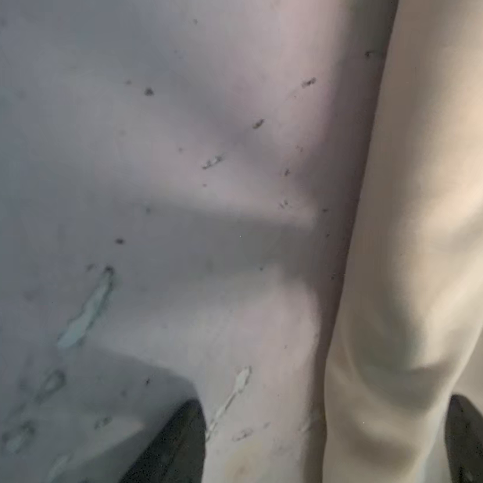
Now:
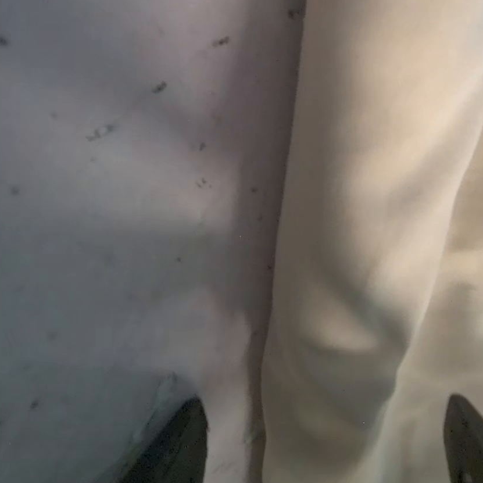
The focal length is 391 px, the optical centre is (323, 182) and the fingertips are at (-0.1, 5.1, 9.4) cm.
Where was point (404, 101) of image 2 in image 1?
[475, 154]
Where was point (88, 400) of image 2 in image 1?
[185, 382]
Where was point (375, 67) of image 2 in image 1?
[452, 126]
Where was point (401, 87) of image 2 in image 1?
[474, 142]
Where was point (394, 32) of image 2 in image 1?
[471, 97]
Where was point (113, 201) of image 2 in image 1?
[216, 219]
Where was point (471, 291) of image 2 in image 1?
out of view
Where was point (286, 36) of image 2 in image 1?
[362, 74]
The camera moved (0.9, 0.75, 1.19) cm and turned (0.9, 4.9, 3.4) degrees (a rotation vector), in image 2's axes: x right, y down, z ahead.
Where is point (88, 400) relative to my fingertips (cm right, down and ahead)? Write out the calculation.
In image 1: (185, 382)
Lens distortion: small
With the camera's turn undone = (185, 382) rotated by (-0.9, -4.9, -3.4) degrees = (158, 406)
Parallax in x = 158 - 88 = 70 px
Pixels from centre = 158 - 323 = -165 px
Depth = (focal length * move right - pixels from centre * move ahead) / parallax = (391 * 0.9 - (-165) * 1.19) / 70 = (351.9 - (-196.35)) / 70 = 548.25 / 70 = 7.8 cm
Right of the camera ≈ -4.7 cm
Down from the camera ≈ 4.0 cm
Offset = (right, down, depth) - fingertips = (-4.7, 4.0, 7.8) - (-0.1, 5.1, 9.4) = (-4.6, -1.1, -1.6) cm
Between the fingers? maybe
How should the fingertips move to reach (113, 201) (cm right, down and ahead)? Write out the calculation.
In image 1: (216, 219)
Lens distortion: small
With the camera's turn undone = (216, 219) rotated by (-0.9, -4.9, -3.4) degrees = (182, 234)
Parallax in x = 182 - 113 = 69 px
Pixels from centre = 182 - 323 = -141 px
Depth = (focal length * move right - pixels from centre * move ahead) / parallax = (391 * 0.9 - (-141) * 1.19) / 69 = (351.9 - (-167.79)) / 69 = 519.69 / 69 = 7.5 cm
Right of the camera = (x - centre x) * depth / focal length = (113 - 323) * 7.5 / 391 = -4.0 cm
Down from the camera = (y - centre y) * depth / focal length = (201 - 182) * 7.5 / 391 = 0.4 cm
Offset = (right, down, depth) - fingertips = (-4.0, 0.4, 7.5) - (-0.1, 5.1, 9.4) = (-3.9, -4.7, -1.9) cm
Between the fingers? no
